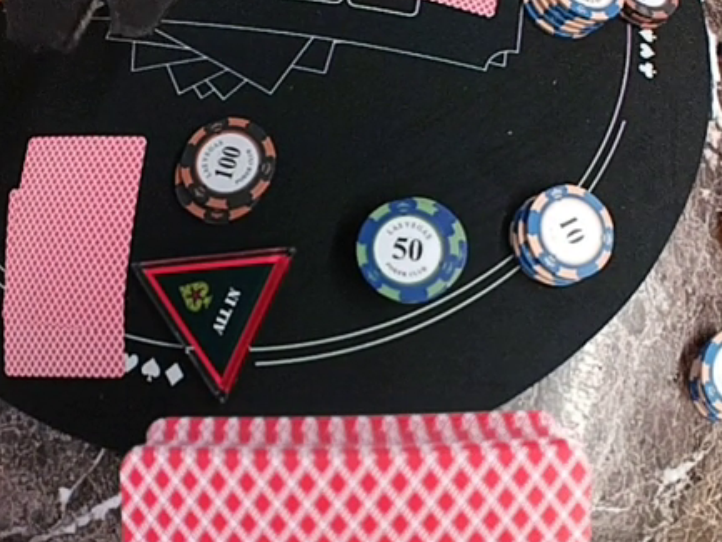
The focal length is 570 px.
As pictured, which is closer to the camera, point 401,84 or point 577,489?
point 577,489

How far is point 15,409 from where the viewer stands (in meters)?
0.23

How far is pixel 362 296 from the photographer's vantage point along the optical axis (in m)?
0.23

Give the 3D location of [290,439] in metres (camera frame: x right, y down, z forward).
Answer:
(-0.009, 0.022, 0.072)

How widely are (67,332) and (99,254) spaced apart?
0.04m

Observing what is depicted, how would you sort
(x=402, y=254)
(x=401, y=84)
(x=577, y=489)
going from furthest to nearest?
(x=401, y=84)
(x=402, y=254)
(x=577, y=489)

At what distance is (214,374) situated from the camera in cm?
22.4

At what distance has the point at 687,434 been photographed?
233 mm

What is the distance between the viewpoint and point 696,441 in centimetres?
23.3

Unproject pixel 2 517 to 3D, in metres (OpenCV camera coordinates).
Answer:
(-0.173, 0.116, 0.219)

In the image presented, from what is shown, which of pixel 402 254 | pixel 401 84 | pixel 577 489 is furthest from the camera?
pixel 401 84

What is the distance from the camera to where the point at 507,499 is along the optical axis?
0.218 feet

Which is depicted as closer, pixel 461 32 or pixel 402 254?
pixel 402 254

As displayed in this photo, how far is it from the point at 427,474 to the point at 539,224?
0.18 meters

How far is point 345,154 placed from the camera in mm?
242

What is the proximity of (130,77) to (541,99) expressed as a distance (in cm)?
19.0

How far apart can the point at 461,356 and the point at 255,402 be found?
0.09 m

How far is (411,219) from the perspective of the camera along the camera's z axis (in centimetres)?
22.1

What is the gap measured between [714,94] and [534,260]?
0.15 meters

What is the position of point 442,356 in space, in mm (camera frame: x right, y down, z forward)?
(34, 35, 232)

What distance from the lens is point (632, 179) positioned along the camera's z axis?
24.5 centimetres

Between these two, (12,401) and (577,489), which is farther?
(12,401)

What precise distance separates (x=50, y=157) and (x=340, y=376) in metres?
0.17
